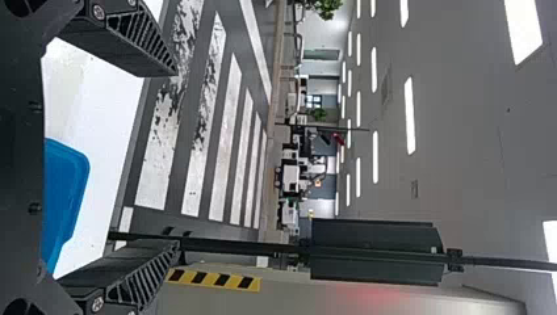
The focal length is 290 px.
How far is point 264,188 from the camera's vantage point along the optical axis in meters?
7.163

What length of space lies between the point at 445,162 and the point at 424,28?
224.9 centimetres

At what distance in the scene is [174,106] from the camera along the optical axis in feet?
7.698

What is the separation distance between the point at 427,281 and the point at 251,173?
4.196 metres

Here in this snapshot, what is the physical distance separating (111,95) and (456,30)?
3.878 m

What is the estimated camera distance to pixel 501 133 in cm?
236.8

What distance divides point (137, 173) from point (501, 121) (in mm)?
2877

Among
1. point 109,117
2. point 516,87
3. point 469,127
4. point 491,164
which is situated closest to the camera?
point 109,117

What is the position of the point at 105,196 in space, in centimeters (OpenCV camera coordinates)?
(-34.8, 7.9, 55.7)

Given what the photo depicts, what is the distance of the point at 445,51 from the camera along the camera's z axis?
11.589ft

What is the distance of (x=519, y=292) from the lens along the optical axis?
6.782 ft

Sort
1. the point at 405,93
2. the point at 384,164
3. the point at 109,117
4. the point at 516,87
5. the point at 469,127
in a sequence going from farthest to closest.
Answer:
1. the point at 384,164
2. the point at 405,93
3. the point at 469,127
4. the point at 516,87
5. the point at 109,117

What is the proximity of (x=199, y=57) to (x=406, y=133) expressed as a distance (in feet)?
11.826

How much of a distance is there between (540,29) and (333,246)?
6.977ft

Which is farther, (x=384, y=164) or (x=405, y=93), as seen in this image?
(x=384, y=164)

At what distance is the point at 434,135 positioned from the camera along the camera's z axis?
3740 millimetres

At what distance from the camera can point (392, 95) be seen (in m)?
5.798

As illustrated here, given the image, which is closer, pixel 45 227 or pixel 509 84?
pixel 45 227

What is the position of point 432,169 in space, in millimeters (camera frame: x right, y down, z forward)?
(1957, 181, 3708)

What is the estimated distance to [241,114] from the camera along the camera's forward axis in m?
4.451

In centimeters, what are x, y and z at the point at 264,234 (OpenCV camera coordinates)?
(-44.1, 189.1, 689.3)

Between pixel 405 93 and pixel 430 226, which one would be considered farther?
pixel 405 93

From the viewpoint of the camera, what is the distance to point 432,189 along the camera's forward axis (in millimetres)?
3671
